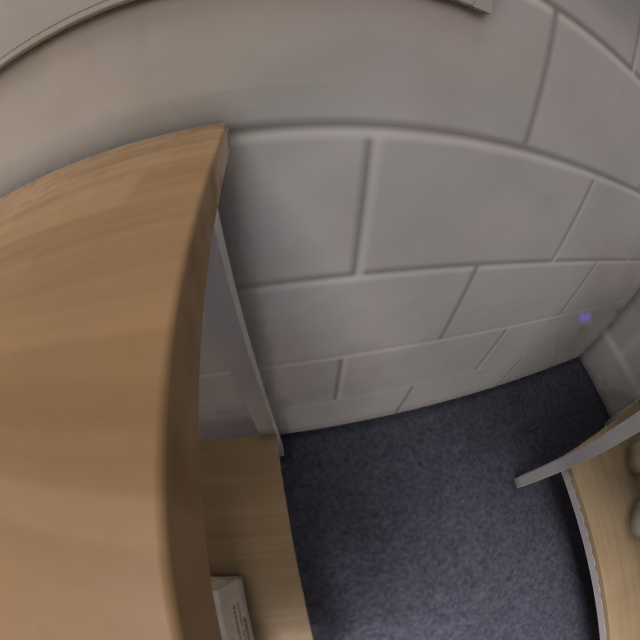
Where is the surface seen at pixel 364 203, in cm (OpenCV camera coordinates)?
(5.4, -14.3, 34.6)

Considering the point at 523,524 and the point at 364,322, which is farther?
the point at 523,524

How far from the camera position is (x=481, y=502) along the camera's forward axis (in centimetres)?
76.4

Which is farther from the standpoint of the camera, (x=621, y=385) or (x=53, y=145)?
(x=621, y=385)

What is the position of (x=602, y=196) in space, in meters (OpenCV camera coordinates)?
(0.559, -0.245, 0.370)

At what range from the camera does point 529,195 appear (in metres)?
0.363

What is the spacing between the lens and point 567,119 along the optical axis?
0.256m

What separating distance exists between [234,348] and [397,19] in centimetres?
43.7

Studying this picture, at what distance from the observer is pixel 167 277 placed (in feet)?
0.295

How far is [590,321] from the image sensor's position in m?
0.819

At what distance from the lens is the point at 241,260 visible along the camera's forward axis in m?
0.379

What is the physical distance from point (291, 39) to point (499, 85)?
0.240 m

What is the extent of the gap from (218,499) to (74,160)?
0.688m

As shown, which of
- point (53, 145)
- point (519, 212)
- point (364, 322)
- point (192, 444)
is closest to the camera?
point (192, 444)

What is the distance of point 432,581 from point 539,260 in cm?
91.8

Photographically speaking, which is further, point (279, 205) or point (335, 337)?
point (335, 337)

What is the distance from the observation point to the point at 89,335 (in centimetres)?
7.4

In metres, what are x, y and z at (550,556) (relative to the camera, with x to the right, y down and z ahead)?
(0.806, 0.827, 0.589)

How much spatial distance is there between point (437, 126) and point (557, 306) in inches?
26.69

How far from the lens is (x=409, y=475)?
0.844 metres

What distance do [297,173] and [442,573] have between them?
1.059 meters

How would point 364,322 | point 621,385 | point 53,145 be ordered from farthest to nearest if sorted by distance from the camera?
point 621,385 > point 364,322 > point 53,145

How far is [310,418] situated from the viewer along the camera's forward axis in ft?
2.817
